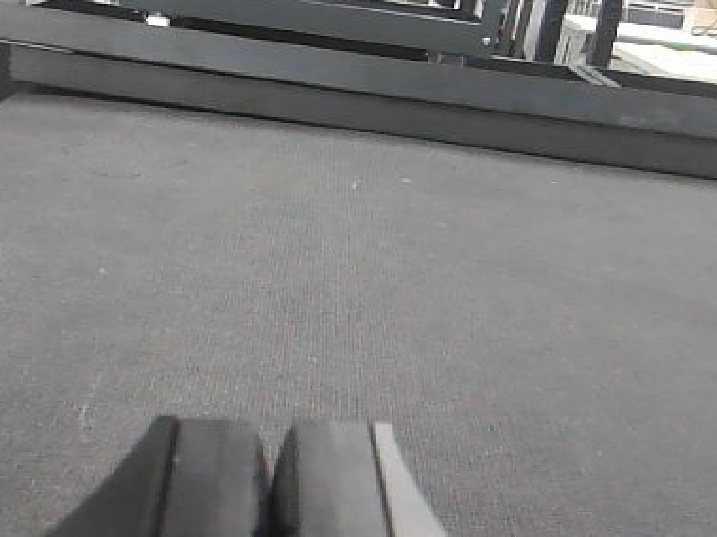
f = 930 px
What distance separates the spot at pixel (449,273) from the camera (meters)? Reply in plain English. From where the picture was taken, the spot at pixel (449,273) is about 0.645 meters away.
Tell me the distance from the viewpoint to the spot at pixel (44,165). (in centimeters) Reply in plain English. Relative to the camera, the spot at pixel (44,165) sits at a depth of 74.6 centimeters.
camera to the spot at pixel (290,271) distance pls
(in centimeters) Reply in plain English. The camera is separated from the spot at pixel (290,271) by 60.2 centimeters.
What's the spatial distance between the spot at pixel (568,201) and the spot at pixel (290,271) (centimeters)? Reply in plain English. As the crow flies, the spot at pixel (568,201) to the spot at pixel (290,271) is 36.0 centimeters.
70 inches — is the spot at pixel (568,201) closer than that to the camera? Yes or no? yes
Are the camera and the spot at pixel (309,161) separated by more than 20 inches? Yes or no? yes
